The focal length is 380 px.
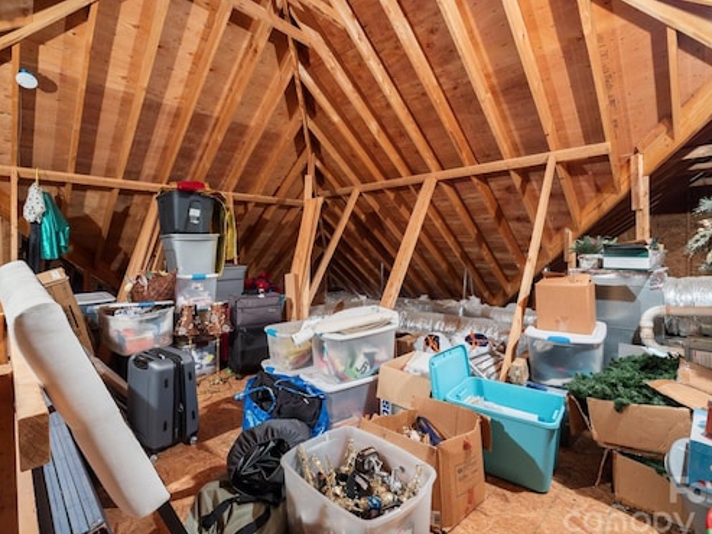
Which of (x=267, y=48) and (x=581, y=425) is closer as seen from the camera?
(x=581, y=425)

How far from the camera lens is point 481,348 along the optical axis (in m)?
3.36

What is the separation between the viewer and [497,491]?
2118mm

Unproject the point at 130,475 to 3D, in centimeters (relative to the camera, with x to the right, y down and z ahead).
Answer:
(-50, 46, 87)

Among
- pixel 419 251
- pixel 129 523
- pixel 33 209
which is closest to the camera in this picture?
pixel 129 523

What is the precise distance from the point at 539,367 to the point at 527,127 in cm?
199

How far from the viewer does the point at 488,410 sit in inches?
81.7

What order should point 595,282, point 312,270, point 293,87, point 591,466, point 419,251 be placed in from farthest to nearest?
point 312,270, point 419,251, point 293,87, point 595,282, point 591,466

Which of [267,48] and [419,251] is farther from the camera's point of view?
[419,251]

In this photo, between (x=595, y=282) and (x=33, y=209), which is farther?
(x=33, y=209)

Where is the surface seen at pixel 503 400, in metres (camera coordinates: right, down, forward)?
(0.91, 0.82, 2.37)

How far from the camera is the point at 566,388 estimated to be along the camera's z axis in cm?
256

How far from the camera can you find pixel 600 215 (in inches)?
134

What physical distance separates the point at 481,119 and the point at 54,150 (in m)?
4.02

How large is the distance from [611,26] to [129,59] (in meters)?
3.71

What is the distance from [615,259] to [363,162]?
2.79 metres

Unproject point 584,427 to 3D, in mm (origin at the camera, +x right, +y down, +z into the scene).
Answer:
(1423, 996, 2393)

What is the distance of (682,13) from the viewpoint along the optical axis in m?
2.19

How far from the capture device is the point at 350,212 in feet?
16.3

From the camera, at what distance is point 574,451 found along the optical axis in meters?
2.51

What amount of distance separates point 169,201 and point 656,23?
3.93 metres

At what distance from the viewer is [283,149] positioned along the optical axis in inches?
186

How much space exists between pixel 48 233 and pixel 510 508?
4.29 meters
